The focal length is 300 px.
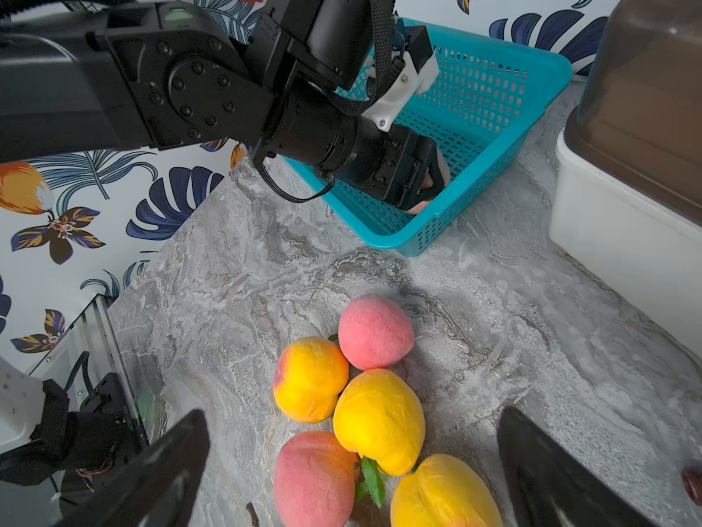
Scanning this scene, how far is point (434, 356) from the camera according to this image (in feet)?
1.04

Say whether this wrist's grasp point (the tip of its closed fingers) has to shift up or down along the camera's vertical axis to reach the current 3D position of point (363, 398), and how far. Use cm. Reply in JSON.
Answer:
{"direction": "down", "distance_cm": 5.9}

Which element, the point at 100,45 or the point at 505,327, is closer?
the point at 100,45

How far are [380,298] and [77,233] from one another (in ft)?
1.94

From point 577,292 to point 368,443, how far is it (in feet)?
0.79

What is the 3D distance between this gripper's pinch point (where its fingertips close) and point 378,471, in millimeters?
203

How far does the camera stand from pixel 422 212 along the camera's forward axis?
0.28m

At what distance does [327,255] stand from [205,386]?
240 millimetres

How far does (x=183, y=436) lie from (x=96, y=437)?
18.03 inches

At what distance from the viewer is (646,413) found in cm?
23.6

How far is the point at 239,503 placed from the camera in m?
0.33

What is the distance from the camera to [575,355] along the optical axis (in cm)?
26.9

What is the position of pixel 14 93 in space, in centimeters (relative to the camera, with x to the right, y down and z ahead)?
(-17.5, -8.3, 15.5)

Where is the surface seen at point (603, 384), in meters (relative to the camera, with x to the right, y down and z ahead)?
(0.219, 0.097, 0.253)

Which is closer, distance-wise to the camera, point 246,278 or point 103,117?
point 103,117

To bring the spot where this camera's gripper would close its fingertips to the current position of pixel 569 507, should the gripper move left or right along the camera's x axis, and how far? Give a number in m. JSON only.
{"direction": "right", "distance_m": 0.048}

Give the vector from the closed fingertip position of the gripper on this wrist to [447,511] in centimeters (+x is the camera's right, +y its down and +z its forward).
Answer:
(6.5, 11.1, 10.9)

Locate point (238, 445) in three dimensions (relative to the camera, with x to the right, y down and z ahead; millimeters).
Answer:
(-136, 205, 363)

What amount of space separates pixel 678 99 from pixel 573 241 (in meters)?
0.15

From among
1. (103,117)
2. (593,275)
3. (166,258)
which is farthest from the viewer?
(166,258)

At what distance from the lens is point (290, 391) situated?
29.0 centimetres

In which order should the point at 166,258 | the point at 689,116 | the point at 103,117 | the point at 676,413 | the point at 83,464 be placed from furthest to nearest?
the point at 166,258 > the point at 83,464 > the point at 676,413 > the point at 103,117 > the point at 689,116

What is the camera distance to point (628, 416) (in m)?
0.24

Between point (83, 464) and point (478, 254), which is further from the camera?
point (83, 464)

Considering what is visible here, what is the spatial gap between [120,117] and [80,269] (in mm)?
560

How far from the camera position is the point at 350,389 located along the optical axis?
27.0cm

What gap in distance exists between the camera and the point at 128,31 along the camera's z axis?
16.1 centimetres
